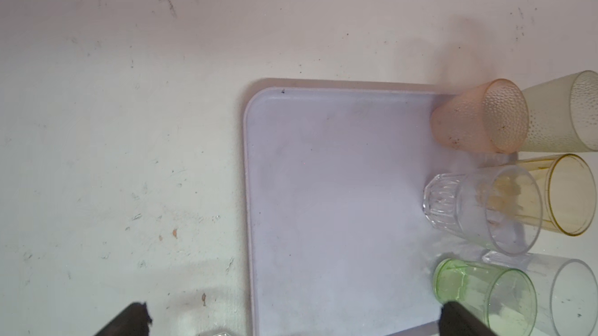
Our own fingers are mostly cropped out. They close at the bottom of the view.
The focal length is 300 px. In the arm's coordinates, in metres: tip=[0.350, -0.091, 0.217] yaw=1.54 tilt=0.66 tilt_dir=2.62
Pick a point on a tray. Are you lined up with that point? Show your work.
Tray: at (343, 156)
Spot straight below the gripper: (215, 231)
Offset right in the picture ~ 0.136 m
Offset up in the picture ~ 0.069 m
Picture right, in the arm's axes = (cos(yaw), sin(yaw)) = (cos(1.54), sin(1.54)) = (0.031, 1.000)
Picture up, in the arm's axes = (-sin(yaw), cos(yaw)) = (-1.000, 0.031)
Move = offset right * picture right + offset up * picture up = 0.136 * (0.031, 1.000) + 0.069 * (-1.000, 0.031) = (-0.065, 0.138) m
Target = tip + move = (0.350, -0.091) + (-0.065, 0.138) = (0.285, 0.047) m
Length of the move = sqrt((-0.065)**2 + 0.138**2) = 0.153 m
Lined up (within 0.02 m)? 0.153 >= 0.02, so no
